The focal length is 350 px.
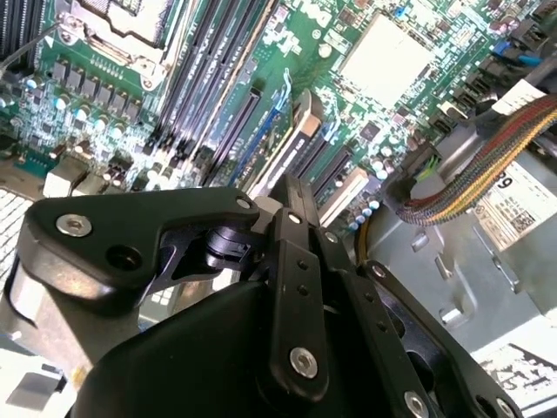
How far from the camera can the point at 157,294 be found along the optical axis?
0.787 feet

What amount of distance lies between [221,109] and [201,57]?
0.121 feet

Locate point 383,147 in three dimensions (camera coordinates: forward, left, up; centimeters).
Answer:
(26.4, -8.1, 4.7)

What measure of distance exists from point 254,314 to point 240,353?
0.039 ft

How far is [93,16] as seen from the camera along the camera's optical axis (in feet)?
0.698

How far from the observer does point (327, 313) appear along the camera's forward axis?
0.299ft

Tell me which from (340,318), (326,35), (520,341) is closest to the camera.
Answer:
(340,318)

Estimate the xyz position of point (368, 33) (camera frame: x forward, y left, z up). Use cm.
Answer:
(21.1, -5.6, 10.8)

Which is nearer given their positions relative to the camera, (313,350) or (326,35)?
(313,350)

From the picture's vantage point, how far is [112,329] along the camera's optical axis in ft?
0.214

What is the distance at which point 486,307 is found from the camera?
17.7 centimetres

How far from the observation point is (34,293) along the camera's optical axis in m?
0.066

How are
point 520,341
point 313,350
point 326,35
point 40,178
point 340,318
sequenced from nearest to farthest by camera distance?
point 313,350
point 340,318
point 520,341
point 326,35
point 40,178

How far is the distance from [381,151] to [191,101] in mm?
147

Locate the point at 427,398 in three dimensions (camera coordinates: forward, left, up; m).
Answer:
(0.068, -0.030, -0.038)

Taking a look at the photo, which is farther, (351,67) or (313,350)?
(351,67)

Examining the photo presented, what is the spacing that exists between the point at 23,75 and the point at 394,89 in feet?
0.840

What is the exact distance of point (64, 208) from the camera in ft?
0.236

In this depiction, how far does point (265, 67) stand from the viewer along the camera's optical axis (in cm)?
23.3

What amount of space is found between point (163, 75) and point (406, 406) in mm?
238

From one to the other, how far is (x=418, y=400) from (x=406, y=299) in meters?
0.047

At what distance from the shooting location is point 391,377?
0.221ft

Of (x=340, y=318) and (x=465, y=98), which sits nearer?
(x=340, y=318)
